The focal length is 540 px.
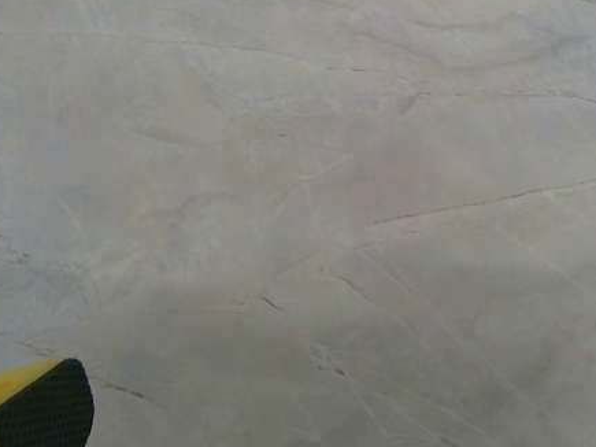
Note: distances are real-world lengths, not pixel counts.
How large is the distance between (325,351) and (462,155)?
82mm

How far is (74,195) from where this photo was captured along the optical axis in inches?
7.25

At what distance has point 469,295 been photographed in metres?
0.153

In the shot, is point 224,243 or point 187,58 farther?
point 187,58

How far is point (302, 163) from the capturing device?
0.183 m

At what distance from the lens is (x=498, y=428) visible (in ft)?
0.441

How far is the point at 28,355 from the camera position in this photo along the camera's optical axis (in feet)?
0.513

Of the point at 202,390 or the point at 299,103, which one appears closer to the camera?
the point at 202,390

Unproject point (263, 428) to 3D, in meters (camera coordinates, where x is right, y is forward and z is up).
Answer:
(-0.008, 0.140, -0.051)

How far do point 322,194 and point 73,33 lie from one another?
0.445ft

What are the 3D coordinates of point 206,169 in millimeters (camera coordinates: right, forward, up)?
(-31, 186, 19)

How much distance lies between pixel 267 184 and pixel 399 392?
0.078 metres

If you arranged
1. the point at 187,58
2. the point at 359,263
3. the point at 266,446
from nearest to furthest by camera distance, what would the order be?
the point at 266,446
the point at 359,263
the point at 187,58

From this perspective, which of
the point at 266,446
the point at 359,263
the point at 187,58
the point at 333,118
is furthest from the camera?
the point at 187,58

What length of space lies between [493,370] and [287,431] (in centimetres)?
5.6

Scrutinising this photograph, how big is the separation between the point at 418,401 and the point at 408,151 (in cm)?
8.3

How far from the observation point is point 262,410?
142 mm

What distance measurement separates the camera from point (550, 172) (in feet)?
0.568

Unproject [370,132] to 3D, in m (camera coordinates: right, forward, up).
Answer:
(0.026, 0.188, 0.032)

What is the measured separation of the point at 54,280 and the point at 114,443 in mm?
53

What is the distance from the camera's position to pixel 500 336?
0.146 m

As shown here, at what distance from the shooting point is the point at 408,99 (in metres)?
0.195

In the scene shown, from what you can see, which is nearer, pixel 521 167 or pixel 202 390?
pixel 202 390
